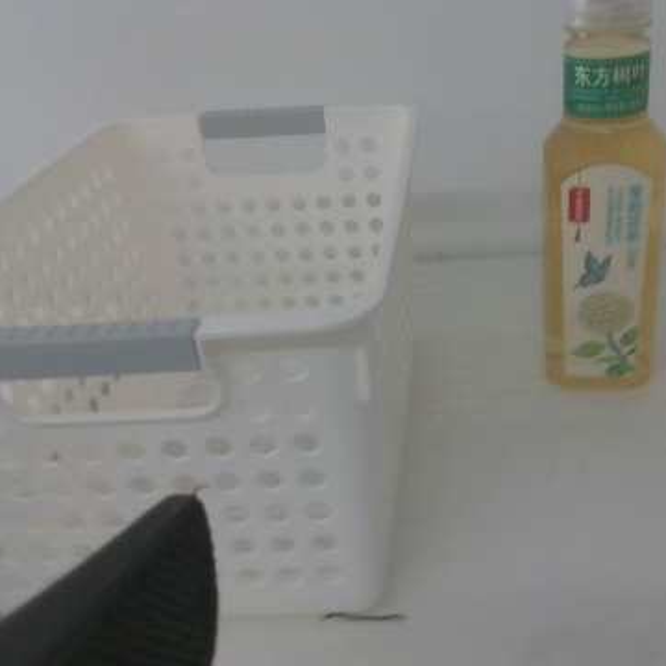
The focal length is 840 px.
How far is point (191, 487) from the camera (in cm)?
29.2
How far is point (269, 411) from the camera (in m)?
0.271
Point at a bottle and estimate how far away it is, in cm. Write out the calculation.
Pixel: (604, 145)
Edge pixels: (544, 194), (663, 194)
Apparent size = 663 - 544 = 119 px
Actual size ≈ 5.7 cm
Distance from the camera = focal length × actual size / apparent size = 840 × 5.7 / 119 = 40.2 cm
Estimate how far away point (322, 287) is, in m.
0.523
